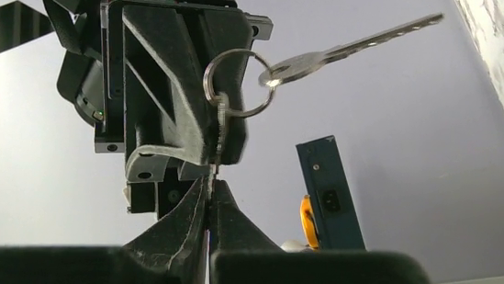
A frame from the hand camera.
Measured at the fingertips, my distance to the key at (x=223, y=100) is five centimetres.
